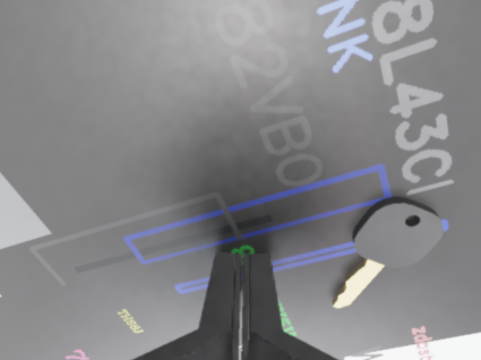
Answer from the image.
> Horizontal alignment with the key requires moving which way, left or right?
From what I can see, right.
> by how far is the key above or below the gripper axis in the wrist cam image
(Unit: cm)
Jog 1.9cm up.
